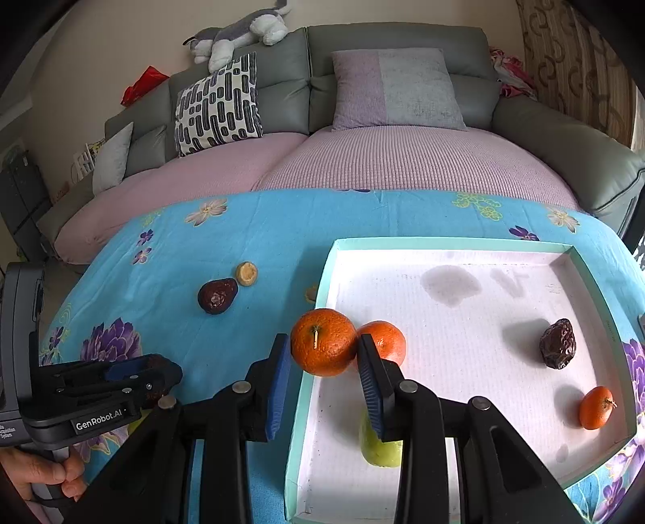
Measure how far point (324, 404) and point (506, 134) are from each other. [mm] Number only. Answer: 916
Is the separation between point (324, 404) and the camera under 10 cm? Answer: no
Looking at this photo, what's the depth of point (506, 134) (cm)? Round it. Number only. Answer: 54
